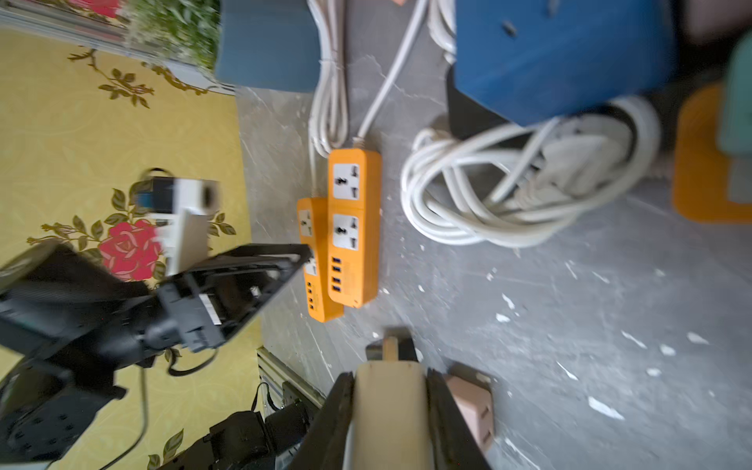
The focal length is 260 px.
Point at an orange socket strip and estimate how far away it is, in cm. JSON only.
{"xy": [354, 228], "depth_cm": 28.2}
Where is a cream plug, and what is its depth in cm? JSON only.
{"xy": [387, 410], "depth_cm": 7.9}
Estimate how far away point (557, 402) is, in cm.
18.0
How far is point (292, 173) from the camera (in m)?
0.464
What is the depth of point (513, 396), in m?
0.202
